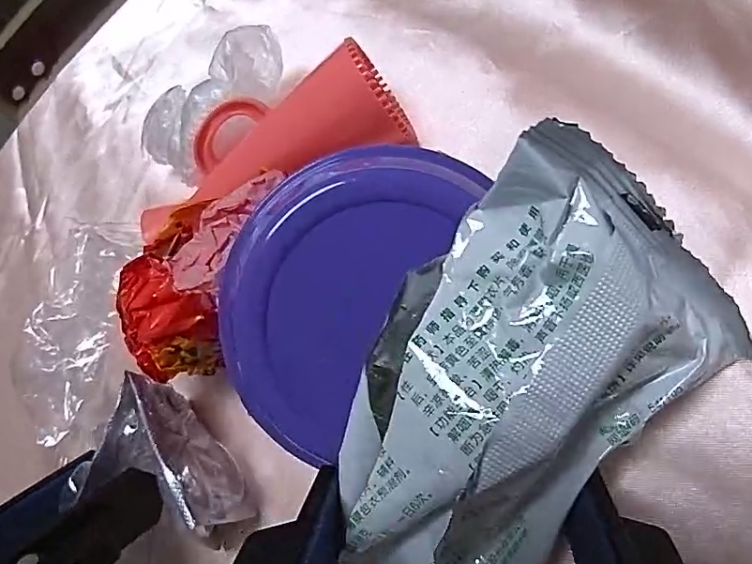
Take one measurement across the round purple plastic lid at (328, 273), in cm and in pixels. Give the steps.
Actual size ≈ 6.5 cm
Edges: (250, 412), (400, 146)
Size in the image = sqrt((400 - 250)^2 + (412 - 146)^2) = 305 px
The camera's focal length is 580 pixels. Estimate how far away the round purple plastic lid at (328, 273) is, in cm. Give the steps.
Distance from the camera = focal length * actual size / size in the image = 580 * 6.5 / 305 = 12.4 cm
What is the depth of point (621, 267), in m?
0.092
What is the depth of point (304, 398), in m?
0.116
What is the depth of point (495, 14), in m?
0.176
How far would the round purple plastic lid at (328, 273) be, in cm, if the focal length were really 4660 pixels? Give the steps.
Distance from the camera = focal length * actual size / size in the image = 4660 * 6.5 / 305 = 99.3 cm
